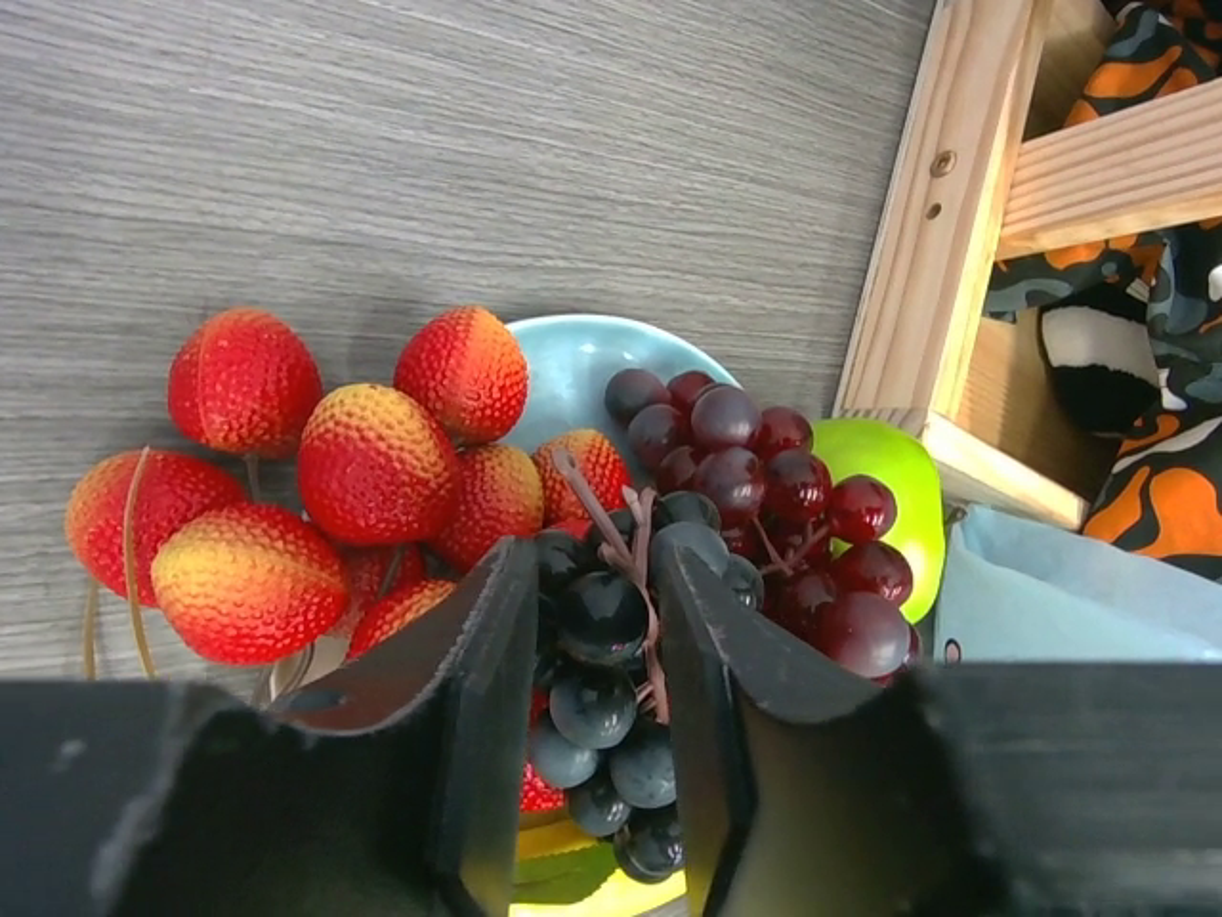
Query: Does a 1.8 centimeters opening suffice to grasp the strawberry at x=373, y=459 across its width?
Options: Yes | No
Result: No
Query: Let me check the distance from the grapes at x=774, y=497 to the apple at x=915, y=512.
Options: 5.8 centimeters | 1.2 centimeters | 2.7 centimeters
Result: 5.8 centimeters
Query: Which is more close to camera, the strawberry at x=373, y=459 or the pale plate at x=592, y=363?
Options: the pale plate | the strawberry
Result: the strawberry
